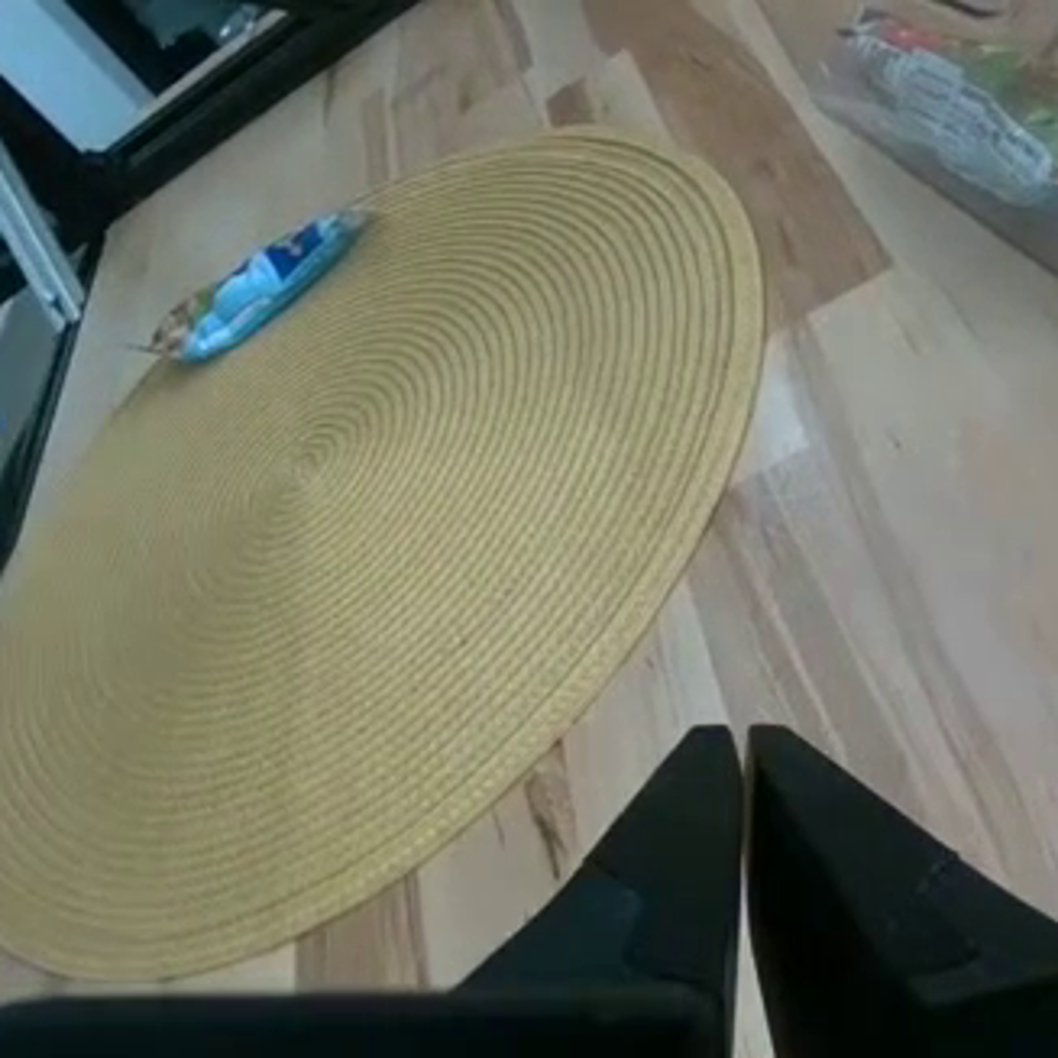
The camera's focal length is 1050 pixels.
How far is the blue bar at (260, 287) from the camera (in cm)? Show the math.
True size ≈ 10.9 cm
Edges: (175, 354), (356, 213)
Size in pixels = √((356 - 175)² + (354 - 213)²) = 229 px
Depth = focal length × true size / size in pixels = 1050 × 10.9 / 229 = 50.0 cm
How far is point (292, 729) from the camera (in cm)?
32.3
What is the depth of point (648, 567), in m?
0.288
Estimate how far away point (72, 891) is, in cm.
33.3
